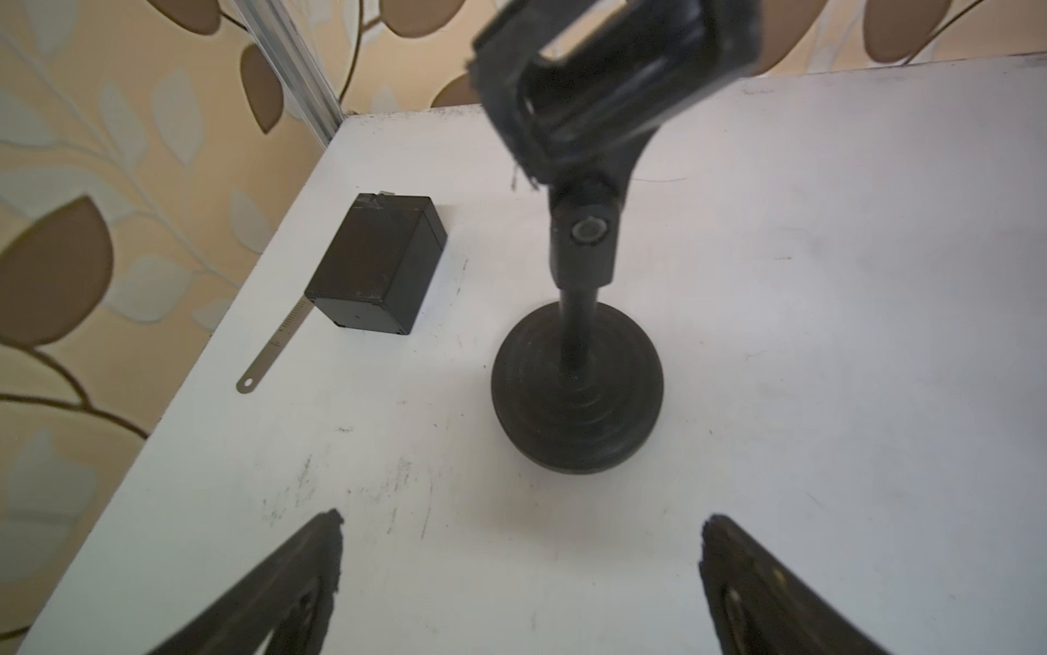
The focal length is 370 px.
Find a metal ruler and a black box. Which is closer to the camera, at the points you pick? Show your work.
Metal ruler: at (252, 376), depth: about 29.6 cm
Black box: at (372, 276), depth: about 26.5 cm
Comparison: 26.5 < 29.6
Answer: black box
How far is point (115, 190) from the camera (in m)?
0.29
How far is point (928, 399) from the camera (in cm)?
20.5
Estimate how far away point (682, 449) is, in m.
0.21
